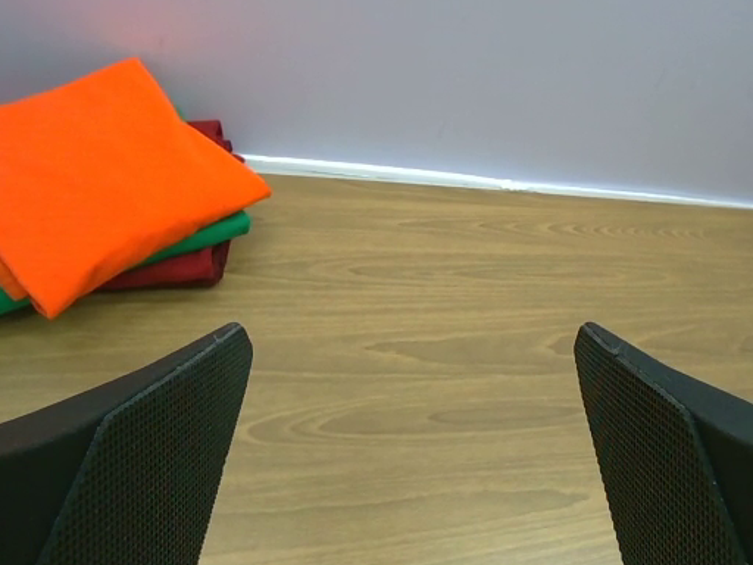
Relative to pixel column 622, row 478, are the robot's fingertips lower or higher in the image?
Higher
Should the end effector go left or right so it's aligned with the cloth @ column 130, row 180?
Left
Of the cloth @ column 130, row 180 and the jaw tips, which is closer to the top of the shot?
The cloth @ column 130, row 180
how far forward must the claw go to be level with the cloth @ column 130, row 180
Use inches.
About 11.1 inches
